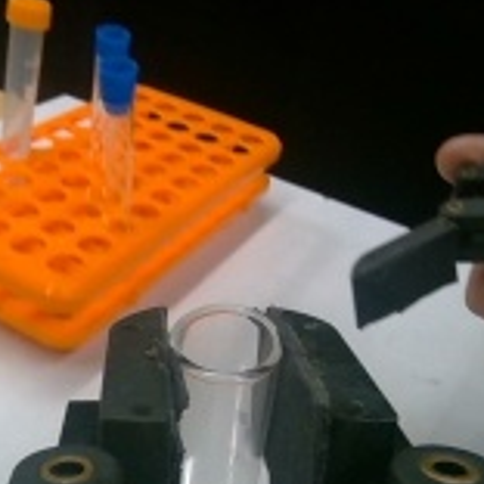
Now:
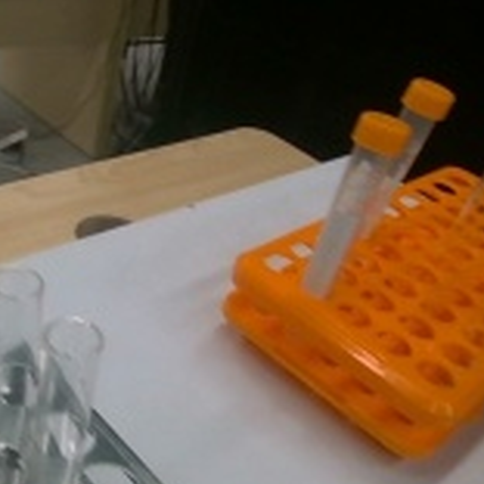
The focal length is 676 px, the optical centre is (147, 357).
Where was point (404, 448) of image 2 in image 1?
[61, 341]
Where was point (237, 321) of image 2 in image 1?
out of view
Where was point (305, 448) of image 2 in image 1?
out of view
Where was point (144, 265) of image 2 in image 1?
out of view
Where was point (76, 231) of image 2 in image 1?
out of view
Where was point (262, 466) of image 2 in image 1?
out of view
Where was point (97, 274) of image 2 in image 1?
out of view
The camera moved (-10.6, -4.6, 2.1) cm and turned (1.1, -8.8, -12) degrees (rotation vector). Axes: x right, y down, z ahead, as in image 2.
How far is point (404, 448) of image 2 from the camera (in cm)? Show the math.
Same point in image 1: (61, 341)
Lens distortion: small
With the camera's turn undone = (61, 341) rotated by (-1.1, 8.8, 12) degrees = (168, 347)
Parallax in x = 168 - 404 = -236 px
Pixels from centre = 168 - 147 = 21 px
Depth = (focal length * move right - pixels from centre * move ahead) / parallax = (676 * (-10.6) - 21 * 2.1) / (-236) = (-7165.6 - 44.1) / (-236) = -7209.7 / (-236) = 30.5 cm
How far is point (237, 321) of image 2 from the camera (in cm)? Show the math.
Same point in image 1: out of view, so can't triangulate
Estimated depth ≈ 34.3 cm
